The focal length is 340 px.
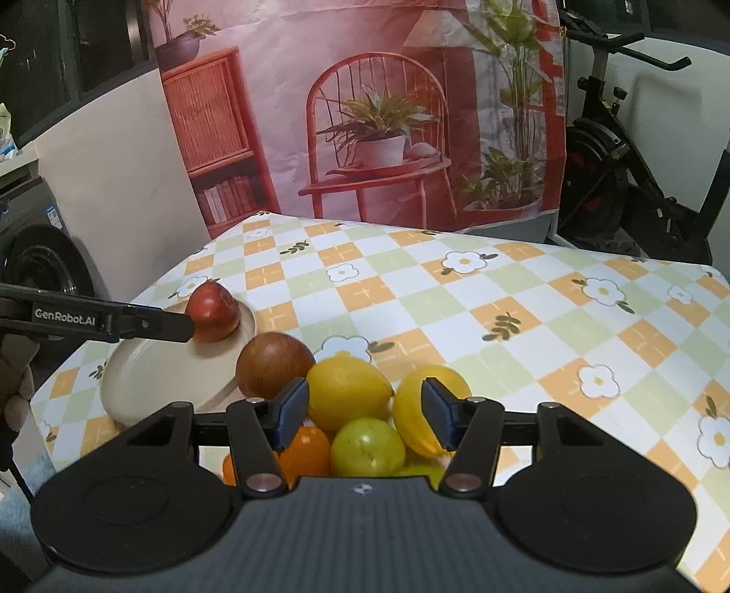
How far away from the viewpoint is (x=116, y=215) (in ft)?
3.258

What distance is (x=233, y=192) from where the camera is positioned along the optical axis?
817mm

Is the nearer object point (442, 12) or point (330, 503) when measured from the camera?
point (330, 503)

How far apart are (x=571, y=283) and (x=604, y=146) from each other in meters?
0.978

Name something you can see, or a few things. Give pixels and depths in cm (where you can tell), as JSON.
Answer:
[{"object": "printed backdrop", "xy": [365, 114], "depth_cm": 81.1}, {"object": "orange", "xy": [306, 452], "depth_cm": 19.8}, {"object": "green fruit", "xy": [367, 447], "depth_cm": 18.7}, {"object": "brownish apple", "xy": [274, 365], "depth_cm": 24.2}, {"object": "washing machine", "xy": [32, 256]}, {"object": "red apple", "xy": [212, 313], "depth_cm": 31.4}]

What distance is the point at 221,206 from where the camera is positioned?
827 mm

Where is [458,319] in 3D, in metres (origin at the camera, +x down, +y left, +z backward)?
(0.019, -0.095, -0.328)

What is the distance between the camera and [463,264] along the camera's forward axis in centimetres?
40.9

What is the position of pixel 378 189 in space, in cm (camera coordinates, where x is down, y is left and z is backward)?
(-31.6, -4.5, -93.9)

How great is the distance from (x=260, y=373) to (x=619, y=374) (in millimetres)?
300

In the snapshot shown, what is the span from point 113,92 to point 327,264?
1.087 metres

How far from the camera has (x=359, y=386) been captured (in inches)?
8.74

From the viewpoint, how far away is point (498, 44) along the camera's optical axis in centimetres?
76.0

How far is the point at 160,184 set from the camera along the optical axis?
99.9 cm

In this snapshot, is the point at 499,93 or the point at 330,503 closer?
the point at 330,503

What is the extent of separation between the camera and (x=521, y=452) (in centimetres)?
19.9

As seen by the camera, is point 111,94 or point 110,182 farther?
point 110,182

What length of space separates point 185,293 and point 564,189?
1.370 m
